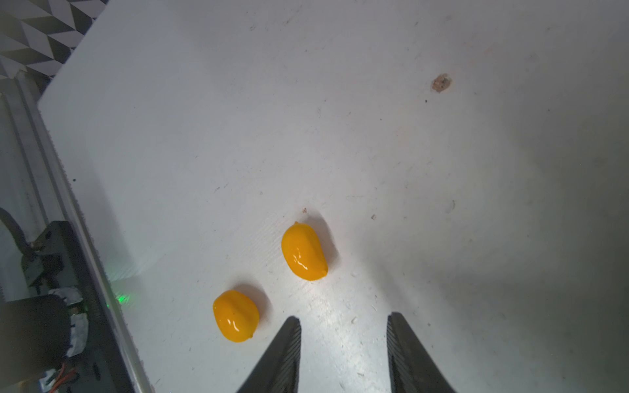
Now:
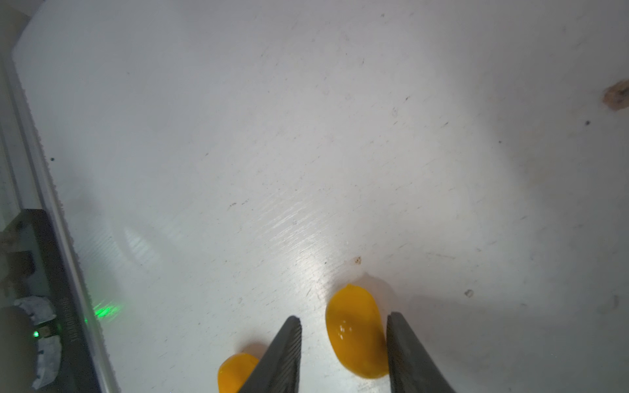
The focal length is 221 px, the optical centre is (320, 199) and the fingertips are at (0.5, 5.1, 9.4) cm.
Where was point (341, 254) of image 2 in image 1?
[293, 208]
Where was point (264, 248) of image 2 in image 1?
[241, 215]
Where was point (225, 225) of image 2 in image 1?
[212, 205]
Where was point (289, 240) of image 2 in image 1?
[258, 206]
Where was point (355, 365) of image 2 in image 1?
[307, 277]
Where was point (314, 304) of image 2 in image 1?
[278, 246]
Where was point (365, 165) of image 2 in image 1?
[303, 147]
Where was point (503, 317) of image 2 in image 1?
[393, 227]
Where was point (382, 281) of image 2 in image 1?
[320, 220]
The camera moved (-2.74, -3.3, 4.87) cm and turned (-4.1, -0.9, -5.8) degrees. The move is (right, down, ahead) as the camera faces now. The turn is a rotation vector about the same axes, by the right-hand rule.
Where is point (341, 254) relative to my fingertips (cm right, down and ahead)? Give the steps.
In image 1: (293, 208)
Lens distortion: small
Corrected for the turn = (293, 208) rotated by (4.1, 0.9, 5.8) degrees = (297, 190)
Parallax in y = 190 - 254 = -64 px
Pixels from centre = 190 - 199 = -9 px
Depth = (focal length * move down - pixels from centre * move ahead) / parallax = (221 * (-3.3) - (-9) * 4.87) / (-64) = (-729.3 - (-43.83)) / (-64) = -685.47 / (-64) = 10.7 cm
Right of the camera ≈ 1.0 cm
Down from the camera ≈ 2.5 cm
From the fingertips = (right, down, depth) - fingertips = (1.0, 2.5, 10.7) - (0.5, 5.1, 9.4) = (0.5, -2.6, 1.3) cm
If I closed now, would that point be between the fingertips? no
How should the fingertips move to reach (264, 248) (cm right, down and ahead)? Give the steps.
In image 1: (241, 215)
Lens distortion: small
Corrected for the turn = (241, 215) rotated by (4.1, 0.9, 5.8) degrees = (245, 191)
Parallax in y = 191 - 248 = -57 px
Pixels from centre = 191 - 199 = -8 px
Depth = (focal length * move down - pixels from centre * move ahead) / parallax = (221 * (-3.3) - (-8) * 4.87) / (-57) = (-729.3 - (-38.96)) / (-57) = -690.34 / (-57) = 12.1 cm
Right of the camera ≈ -3.0 cm
Down from the camera ≈ 2.5 cm
From the fingertips = (right, down, depth) - fingertips = (-3.0, 2.5, 12.1) - (0.5, 5.1, 9.4) = (-3.5, -2.6, 2.7) cm
If I closed now, would that point be between the fingertips? no
